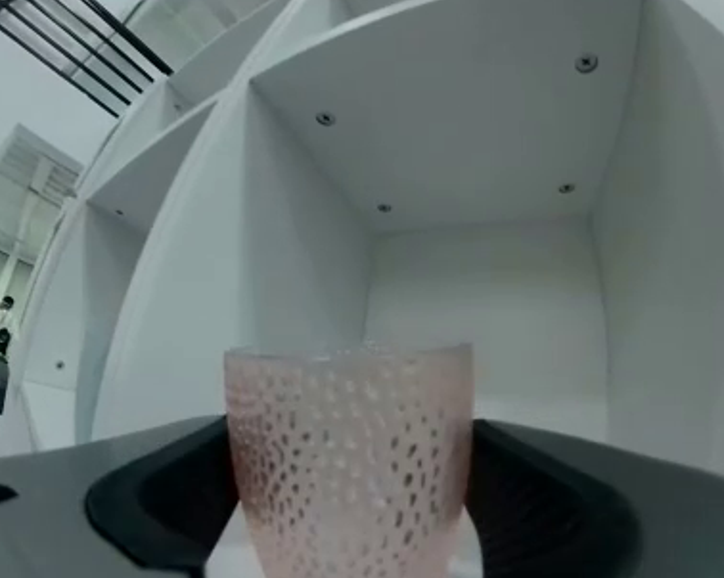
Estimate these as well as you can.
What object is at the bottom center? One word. Cup
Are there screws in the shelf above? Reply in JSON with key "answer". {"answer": "yes"}
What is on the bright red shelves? The shelves are white, not red.
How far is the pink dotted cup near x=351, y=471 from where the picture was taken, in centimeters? The camera is 5.5 cm from the pink dotted cup near x=351, y=471.
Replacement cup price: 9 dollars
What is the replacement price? 9 dollars
